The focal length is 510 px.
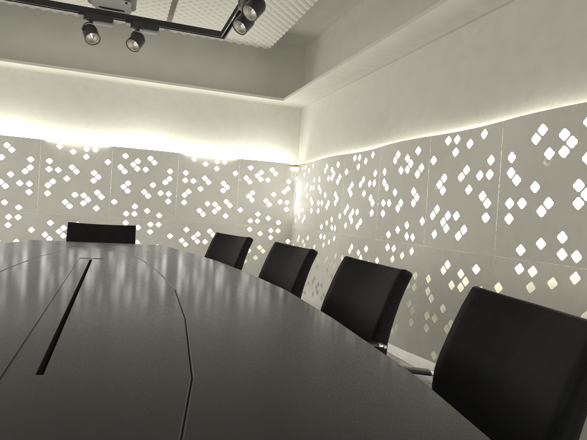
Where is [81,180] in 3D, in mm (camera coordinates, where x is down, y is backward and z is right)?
(-354, -4583, -1909)

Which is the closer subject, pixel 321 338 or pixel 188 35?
pixel 321 338

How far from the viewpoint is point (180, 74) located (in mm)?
4976

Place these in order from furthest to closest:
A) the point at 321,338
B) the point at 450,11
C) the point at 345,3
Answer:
the point at 345,3 → the point at 450,11 → the point at 321,338

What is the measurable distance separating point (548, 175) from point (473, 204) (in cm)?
49

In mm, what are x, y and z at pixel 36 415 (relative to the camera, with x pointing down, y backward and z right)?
(217, -564, -285)

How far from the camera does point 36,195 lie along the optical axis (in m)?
4.47

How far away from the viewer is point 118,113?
4.80m

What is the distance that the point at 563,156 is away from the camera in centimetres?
218

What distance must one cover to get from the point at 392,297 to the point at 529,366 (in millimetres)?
568

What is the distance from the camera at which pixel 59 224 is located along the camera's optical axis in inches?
178

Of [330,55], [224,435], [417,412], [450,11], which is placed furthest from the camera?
[330,55]

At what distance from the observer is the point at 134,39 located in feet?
10.6

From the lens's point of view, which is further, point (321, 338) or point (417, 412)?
point (321, 338)

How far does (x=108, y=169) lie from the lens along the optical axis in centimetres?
465

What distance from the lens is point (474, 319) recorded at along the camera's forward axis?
1.13 meters

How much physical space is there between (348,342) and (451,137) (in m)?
2.14

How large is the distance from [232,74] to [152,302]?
424cm

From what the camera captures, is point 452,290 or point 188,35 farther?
point 188,35

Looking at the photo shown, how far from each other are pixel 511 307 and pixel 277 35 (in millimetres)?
4039

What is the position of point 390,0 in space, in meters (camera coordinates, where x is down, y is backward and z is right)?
(-1.60, -3.70, 0.71)

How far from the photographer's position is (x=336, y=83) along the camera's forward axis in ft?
14.1

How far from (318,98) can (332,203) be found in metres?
1.17
